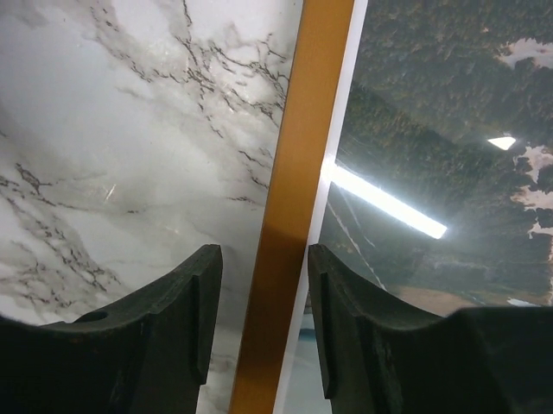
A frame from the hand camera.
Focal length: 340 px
A string stretched from pixel (x=325, y=260) to pixel (x=280, y=349) would measure 63 mm.
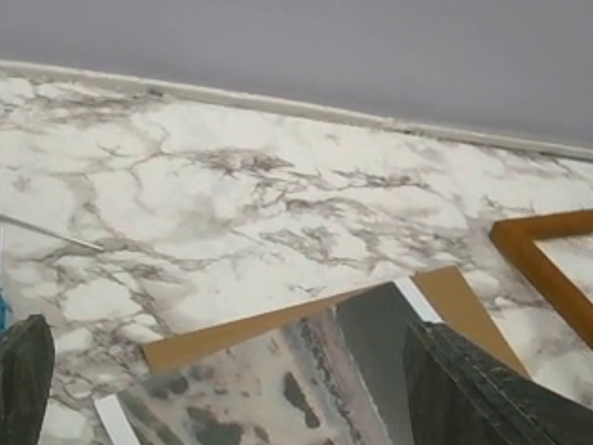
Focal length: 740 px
A string stretched from pixel (x=192, y=389) to pixel (x=400, y=190) would measure 314 mm.
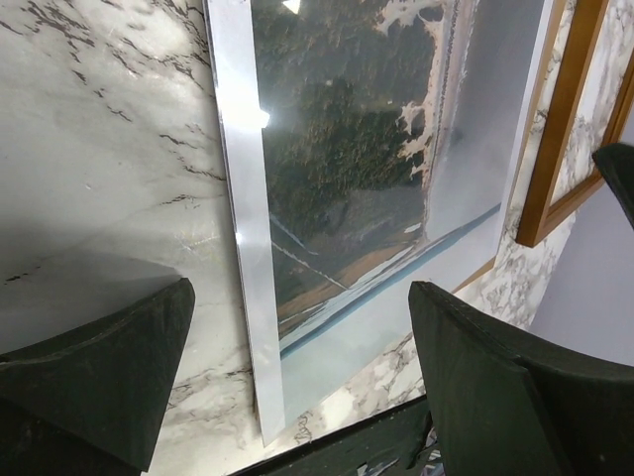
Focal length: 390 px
A string stretched from pixel (x=392, y=429) to pixel (x=17, y=314) would measure 346 mm.
